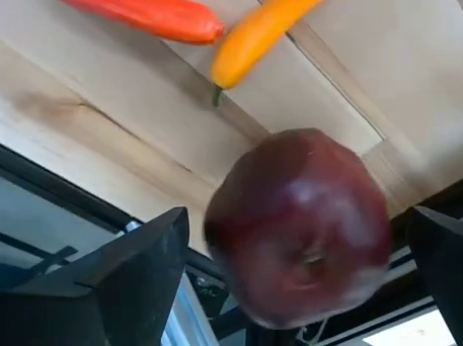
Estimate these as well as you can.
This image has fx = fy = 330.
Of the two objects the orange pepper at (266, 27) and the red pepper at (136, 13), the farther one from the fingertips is the red pepper.
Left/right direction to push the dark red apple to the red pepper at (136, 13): left.
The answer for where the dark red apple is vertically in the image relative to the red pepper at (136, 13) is down.
